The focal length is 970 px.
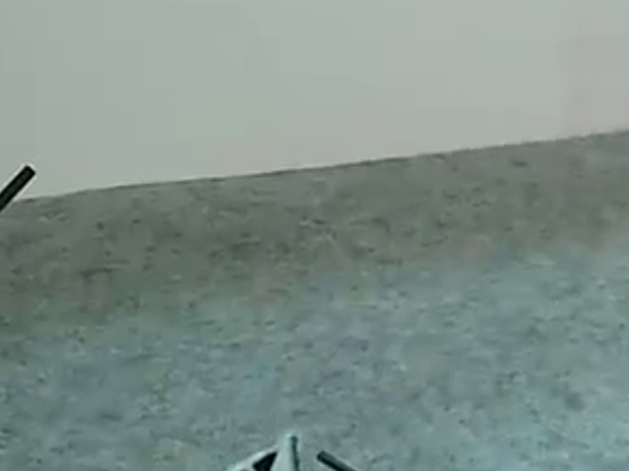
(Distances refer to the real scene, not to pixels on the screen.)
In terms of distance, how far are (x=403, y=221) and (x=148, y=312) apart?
0.149 metres

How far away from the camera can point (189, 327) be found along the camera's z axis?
15.96 inches

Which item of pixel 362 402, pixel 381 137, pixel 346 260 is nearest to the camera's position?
pixel 362 402

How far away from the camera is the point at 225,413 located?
0.363 m

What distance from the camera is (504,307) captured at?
17.33 inches

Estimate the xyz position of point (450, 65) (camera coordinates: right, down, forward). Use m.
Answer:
(0.074, -0.092, 0.538)

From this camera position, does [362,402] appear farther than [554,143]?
No

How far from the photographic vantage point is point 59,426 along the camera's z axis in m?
0.348

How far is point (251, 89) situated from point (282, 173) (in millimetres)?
51

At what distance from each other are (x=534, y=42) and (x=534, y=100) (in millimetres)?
38

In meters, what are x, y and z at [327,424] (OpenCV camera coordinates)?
(0.005, 0.071, 0.363)

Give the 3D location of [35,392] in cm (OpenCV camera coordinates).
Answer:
(-10.3, 5.8, 36.2)

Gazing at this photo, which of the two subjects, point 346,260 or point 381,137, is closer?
point 346,260

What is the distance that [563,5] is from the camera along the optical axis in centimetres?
54.7

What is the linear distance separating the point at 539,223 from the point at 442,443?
0.185m

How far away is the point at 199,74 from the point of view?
48.0 cm

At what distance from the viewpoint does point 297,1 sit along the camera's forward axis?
0.480 m

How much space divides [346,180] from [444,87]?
0.255 ft

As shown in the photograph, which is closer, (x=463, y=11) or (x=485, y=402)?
(x=485, y=402)

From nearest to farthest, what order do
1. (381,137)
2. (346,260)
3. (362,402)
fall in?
(362,402)
(346,260)
(381,137)

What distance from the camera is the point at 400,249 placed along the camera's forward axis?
47.3cm

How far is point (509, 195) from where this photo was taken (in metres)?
0.531

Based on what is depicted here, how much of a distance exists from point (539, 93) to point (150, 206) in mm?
241
